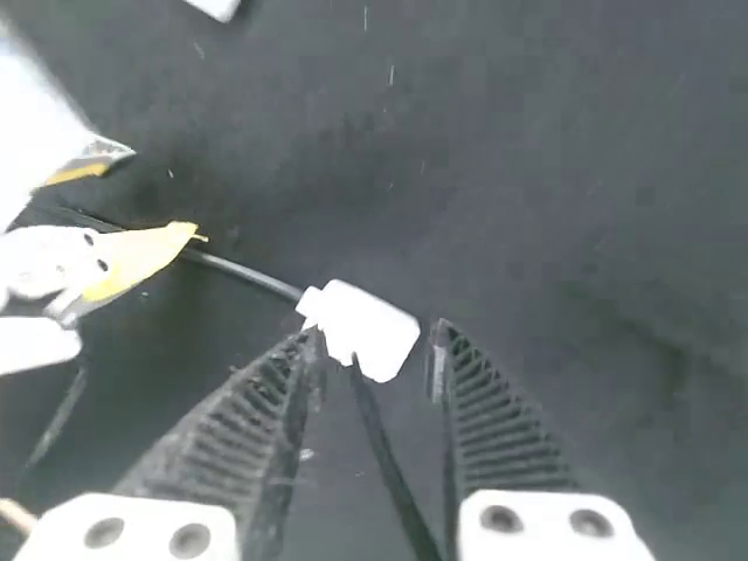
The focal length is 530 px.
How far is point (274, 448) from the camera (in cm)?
9.1
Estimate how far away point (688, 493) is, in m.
0.29
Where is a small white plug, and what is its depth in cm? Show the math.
Pixel: (364, 329)
Edge pixels: (299, 300), (408, 355)
Size in pixels = √((408 − 299)² + (355 − 300)²) = 122 px
Real size ≈ 6.0 cm
Distance = focal length × real size / size in pixels = 530 × 6.0 / 122 = 26.1 cm
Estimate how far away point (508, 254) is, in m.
0.26
